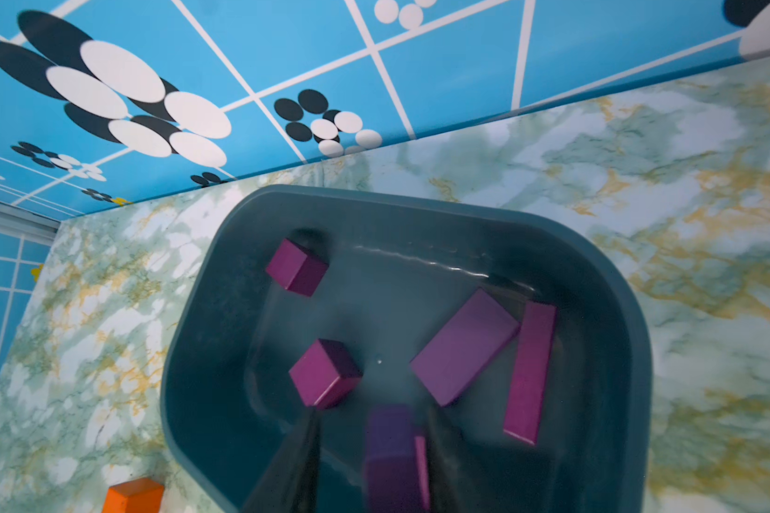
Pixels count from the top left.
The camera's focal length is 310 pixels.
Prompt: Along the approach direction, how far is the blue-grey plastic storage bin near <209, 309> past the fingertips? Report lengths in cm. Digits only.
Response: 11.6

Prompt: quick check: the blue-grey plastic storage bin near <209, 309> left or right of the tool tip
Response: left

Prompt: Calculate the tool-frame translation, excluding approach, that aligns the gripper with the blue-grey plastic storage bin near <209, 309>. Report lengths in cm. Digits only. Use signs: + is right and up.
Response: -11.1, -5.0

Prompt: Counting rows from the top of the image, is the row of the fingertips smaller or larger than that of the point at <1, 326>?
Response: larger

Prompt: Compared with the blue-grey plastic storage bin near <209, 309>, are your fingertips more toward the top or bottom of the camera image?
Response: bottom

